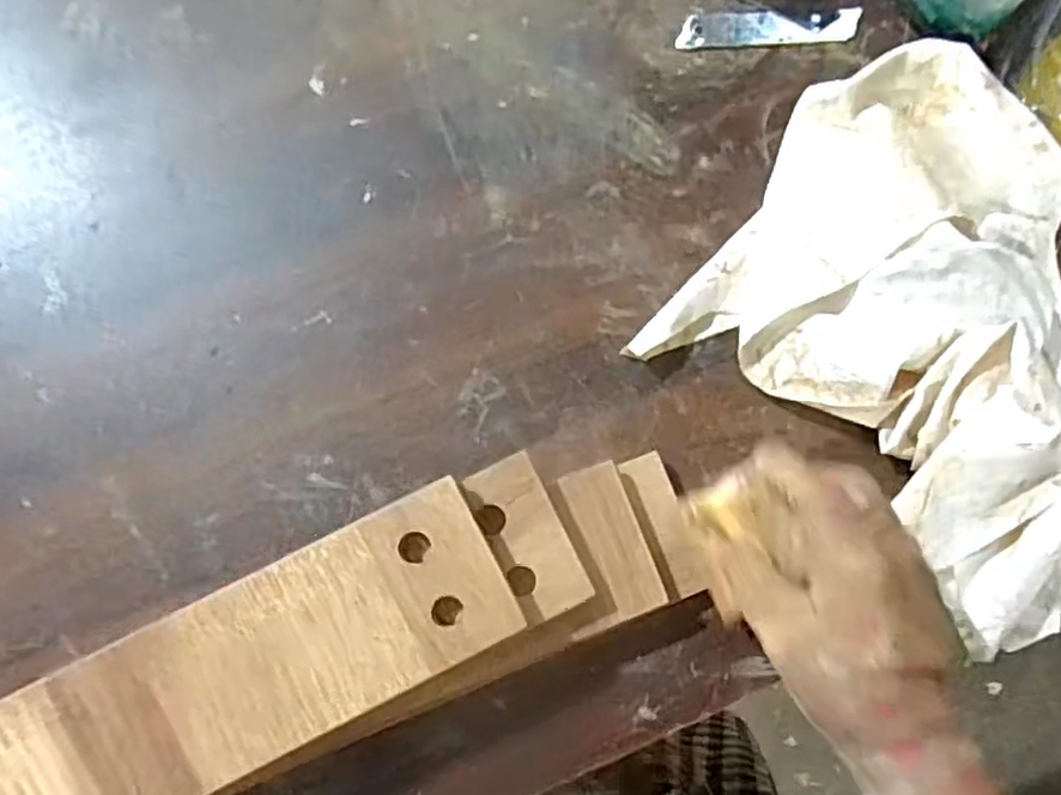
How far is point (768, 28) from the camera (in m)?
0.431
